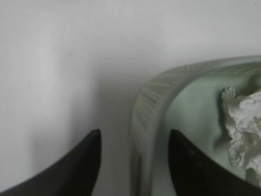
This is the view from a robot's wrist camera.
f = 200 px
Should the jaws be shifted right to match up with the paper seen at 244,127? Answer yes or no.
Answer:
yes
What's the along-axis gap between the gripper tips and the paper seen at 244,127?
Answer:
4cm
